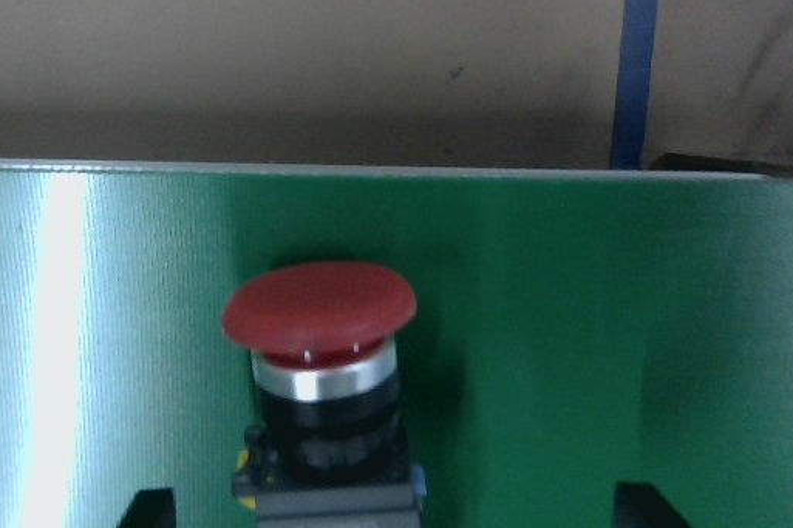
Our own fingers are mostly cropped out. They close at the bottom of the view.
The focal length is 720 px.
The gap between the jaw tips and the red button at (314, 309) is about 2 inches.
